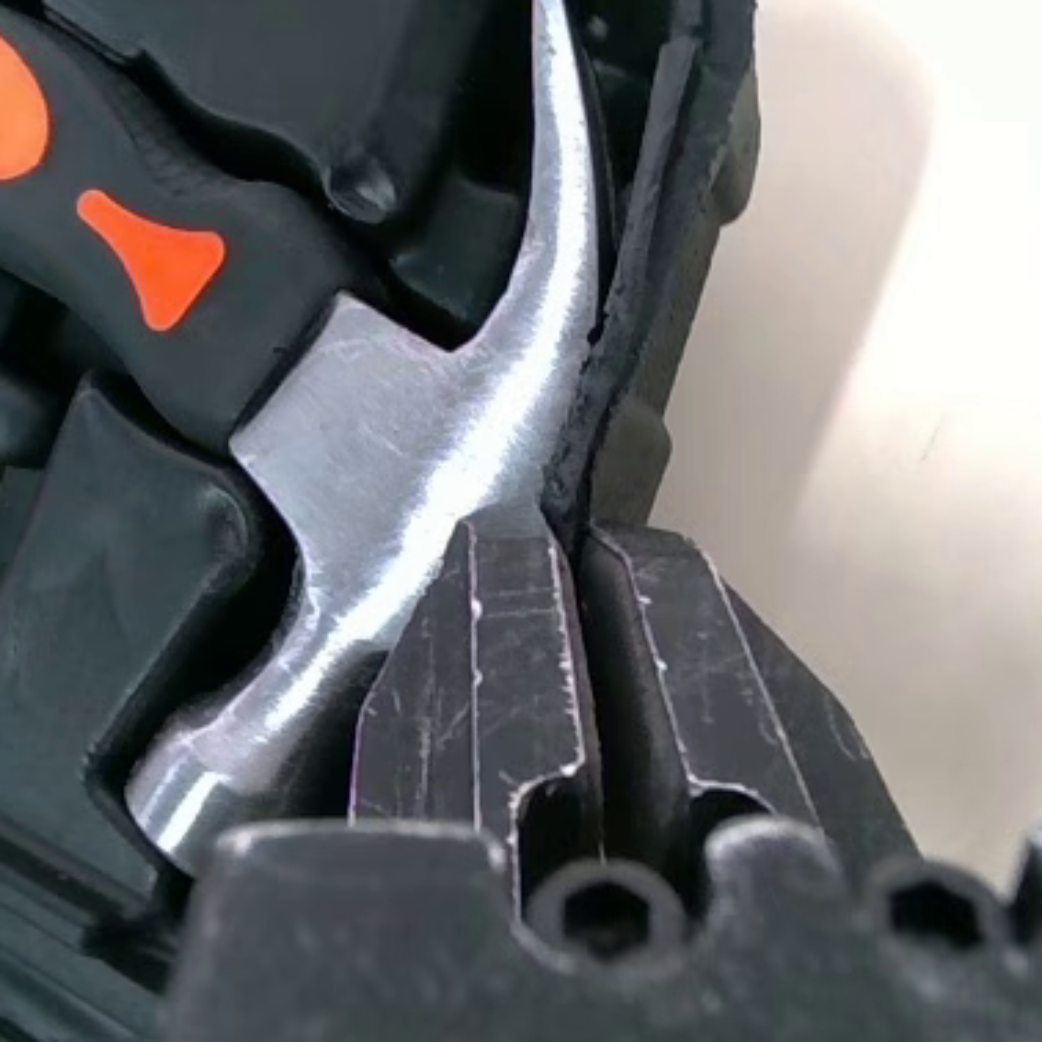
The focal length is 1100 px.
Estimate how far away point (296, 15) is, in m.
0.120
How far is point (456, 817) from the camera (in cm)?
6.1
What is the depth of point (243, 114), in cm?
12.1
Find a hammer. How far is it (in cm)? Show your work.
Pixel: (420, 478)
Endpoints: (143, 834), (594, 157)
Span in the image = sqrt((594 - 143)**2 + (834 - 157)**2) = 813 px
True span ~ 7.9 cm
Distance = focal length * true span / span in the image = 1100 * 7.9 / 813 = 10.7 cm
